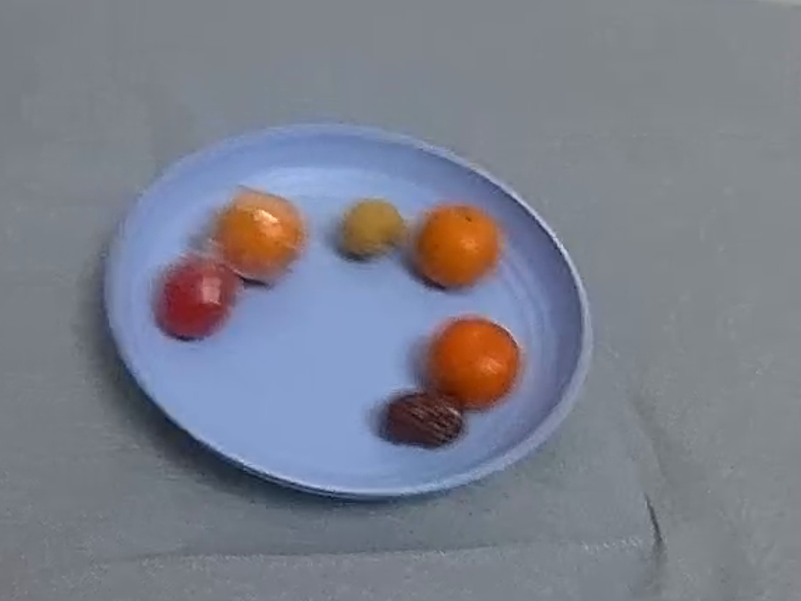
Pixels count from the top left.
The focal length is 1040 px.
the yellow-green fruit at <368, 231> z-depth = 46.5 cm
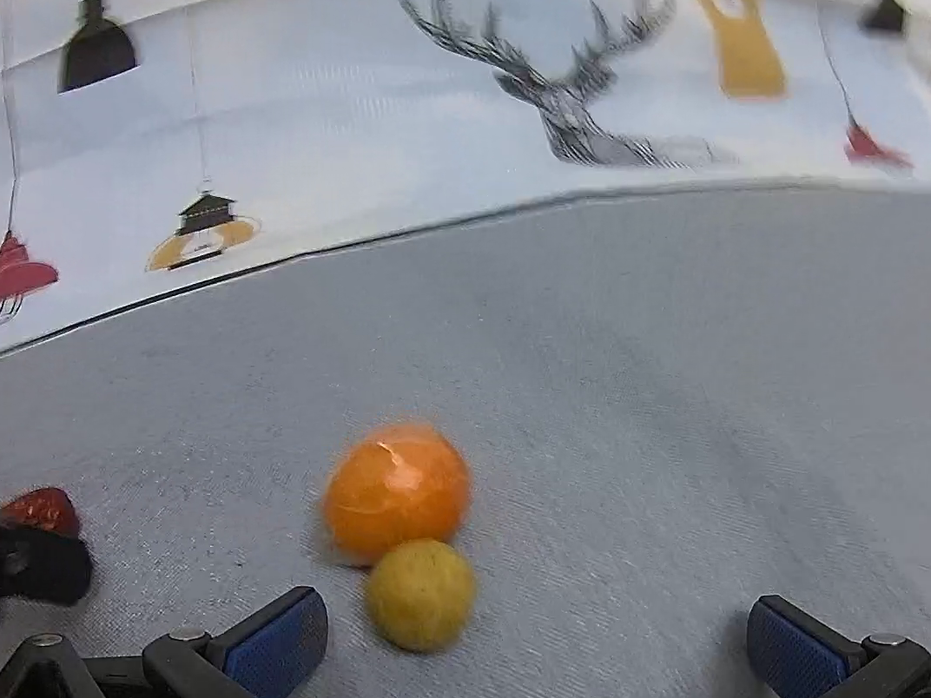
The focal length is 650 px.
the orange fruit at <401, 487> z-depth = 15.5 cm
